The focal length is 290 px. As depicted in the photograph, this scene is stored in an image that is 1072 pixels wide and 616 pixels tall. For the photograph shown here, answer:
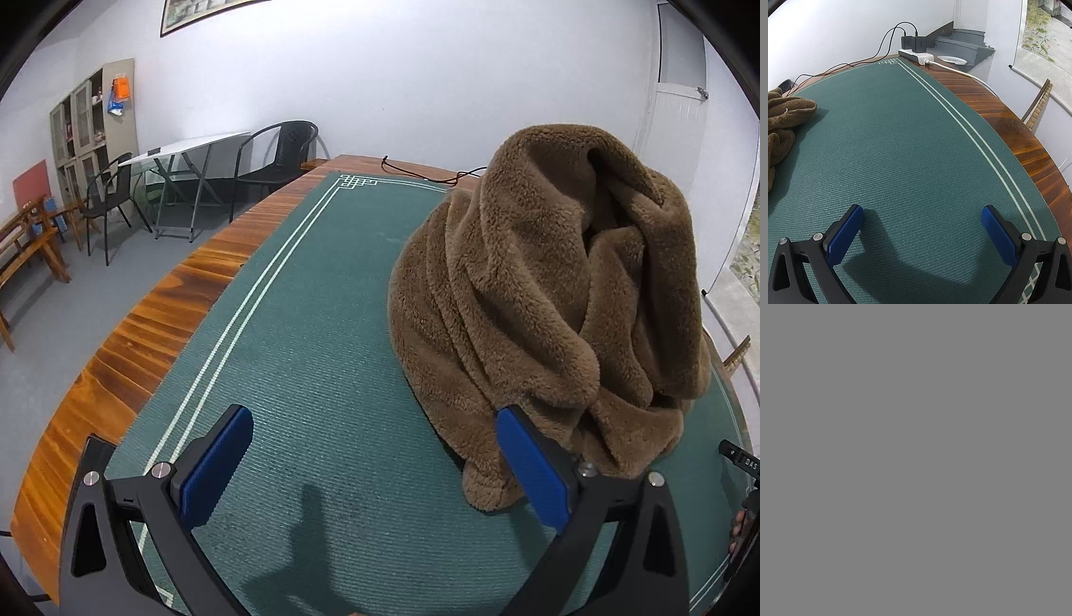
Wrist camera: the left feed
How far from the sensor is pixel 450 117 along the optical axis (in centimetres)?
150.5

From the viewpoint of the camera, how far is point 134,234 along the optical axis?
5.973 feet

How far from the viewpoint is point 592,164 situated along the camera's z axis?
0.105 meters

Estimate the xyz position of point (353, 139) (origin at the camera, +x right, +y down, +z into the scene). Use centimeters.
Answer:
(-14.3, -125.5, 172.1)

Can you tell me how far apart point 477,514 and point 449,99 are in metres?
2.053

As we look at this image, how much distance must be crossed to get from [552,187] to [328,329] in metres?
0.179

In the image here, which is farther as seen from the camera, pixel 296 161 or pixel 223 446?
pixel 296 161

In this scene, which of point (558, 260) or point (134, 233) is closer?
point (558, 260)

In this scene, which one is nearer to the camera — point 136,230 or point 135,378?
point 135,378

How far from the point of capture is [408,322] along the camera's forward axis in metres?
0.180

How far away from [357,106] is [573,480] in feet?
6.926

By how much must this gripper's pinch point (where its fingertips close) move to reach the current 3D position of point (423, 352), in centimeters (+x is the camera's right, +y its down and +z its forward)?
(3.0, -1.6, 4.0)

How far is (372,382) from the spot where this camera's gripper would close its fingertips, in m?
0.060

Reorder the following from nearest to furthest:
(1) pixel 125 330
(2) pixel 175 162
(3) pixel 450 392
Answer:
1. (3) pixel 450 392
2. (1) pixel 125 330
3. (2) pixel 175 162

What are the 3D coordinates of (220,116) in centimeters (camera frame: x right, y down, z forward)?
(-121.6, -164.1, 163.9)

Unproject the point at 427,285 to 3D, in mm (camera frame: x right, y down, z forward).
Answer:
(31, -22, 168)

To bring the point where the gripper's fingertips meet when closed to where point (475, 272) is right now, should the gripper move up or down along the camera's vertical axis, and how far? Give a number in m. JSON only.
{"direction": "up", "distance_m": 0.057}

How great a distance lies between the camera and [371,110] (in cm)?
156.1

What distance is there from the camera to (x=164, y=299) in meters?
0.237

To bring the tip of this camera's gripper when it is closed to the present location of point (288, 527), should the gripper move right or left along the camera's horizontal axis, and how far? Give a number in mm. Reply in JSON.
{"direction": "left", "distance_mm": 43}

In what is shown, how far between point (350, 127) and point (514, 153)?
2002 millimetres

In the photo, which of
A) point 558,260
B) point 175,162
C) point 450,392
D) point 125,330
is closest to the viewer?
point 558,260

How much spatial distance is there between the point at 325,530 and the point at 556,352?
139 millimetres

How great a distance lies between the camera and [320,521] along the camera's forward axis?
121mm

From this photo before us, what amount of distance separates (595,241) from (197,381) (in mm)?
260

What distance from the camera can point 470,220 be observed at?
13.6cm

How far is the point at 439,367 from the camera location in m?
0.163
